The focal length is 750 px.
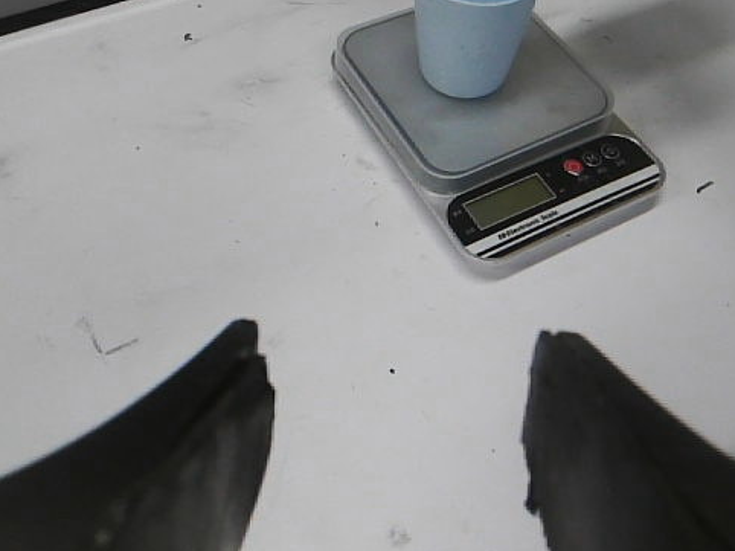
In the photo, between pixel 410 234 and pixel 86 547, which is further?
pixel 410 234

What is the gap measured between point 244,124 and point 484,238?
0.604ft

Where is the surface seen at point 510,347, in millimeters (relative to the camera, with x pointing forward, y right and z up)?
(408, 78, -39)

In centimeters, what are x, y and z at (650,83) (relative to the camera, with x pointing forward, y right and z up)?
(52.0, 20.4, 13.8)

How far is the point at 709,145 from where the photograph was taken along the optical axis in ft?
1.60

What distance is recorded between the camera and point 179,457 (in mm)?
84

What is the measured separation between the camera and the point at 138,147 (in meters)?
0.48

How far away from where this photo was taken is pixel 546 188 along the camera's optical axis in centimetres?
44.0

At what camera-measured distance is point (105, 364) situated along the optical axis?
40.5 centimetres

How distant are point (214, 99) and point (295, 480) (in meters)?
0.27

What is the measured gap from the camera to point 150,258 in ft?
1.44

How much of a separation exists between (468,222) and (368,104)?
0.10 meters

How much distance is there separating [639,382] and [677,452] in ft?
1.11

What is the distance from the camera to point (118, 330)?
0.41m

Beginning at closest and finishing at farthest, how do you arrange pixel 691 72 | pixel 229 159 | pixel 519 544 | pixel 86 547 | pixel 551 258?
pixel 86 547 → pixel 519 544 → pixel 551 258 → pixel 229 159 → pixel 691 72

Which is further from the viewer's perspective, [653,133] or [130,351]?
[653,133]

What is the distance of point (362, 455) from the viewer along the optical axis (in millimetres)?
378

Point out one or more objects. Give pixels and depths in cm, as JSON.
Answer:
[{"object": "cup", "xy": [476, 8], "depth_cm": 38.1}, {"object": "scale", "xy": [557, 119], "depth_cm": 45.1}]
